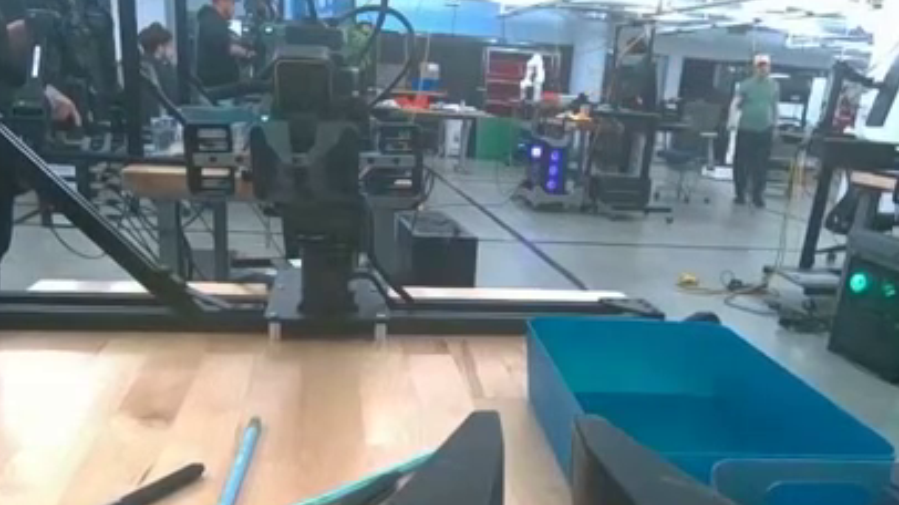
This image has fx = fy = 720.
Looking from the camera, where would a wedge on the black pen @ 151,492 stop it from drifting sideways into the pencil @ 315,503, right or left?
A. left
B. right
B
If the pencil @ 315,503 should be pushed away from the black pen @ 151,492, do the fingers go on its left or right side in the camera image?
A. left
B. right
A
